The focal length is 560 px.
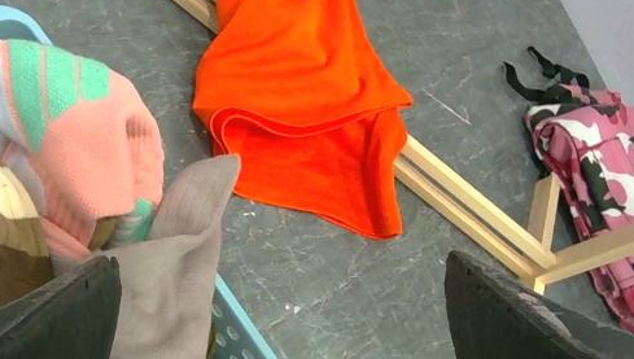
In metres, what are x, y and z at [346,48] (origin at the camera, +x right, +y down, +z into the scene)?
(0.025, -0.111, 0.481)

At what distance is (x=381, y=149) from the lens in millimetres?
464

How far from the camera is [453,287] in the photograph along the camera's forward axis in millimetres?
140

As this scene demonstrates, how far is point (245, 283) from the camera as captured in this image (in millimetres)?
398

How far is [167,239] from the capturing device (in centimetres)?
23.8

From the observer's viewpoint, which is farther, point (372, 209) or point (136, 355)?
point (372, 209)

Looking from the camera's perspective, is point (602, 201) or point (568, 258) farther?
point (602, 201)

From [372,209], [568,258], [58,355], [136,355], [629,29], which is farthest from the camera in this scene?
[629,29]

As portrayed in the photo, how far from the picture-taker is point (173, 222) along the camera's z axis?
264mm

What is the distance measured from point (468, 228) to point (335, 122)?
0.571 feet

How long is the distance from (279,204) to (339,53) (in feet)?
0.45

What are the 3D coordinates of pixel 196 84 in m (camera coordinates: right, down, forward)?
(-0.094, -0.073, 0.432)

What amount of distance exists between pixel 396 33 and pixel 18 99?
479mm

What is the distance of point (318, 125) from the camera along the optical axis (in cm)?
44.7

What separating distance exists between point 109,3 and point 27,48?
23.9 cm

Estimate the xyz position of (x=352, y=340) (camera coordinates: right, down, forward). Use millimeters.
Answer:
(26, 122, 424)

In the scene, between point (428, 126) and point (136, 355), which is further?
point (428, 126)

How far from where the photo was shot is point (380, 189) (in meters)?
0.46

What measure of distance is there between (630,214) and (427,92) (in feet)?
0.85

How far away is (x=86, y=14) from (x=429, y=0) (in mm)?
425

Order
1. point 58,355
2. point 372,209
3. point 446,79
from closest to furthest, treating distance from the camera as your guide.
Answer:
point 58,355 < point 372,209 < point 446,79

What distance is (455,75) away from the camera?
0.65 m

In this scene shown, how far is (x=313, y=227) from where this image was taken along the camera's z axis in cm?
45.1
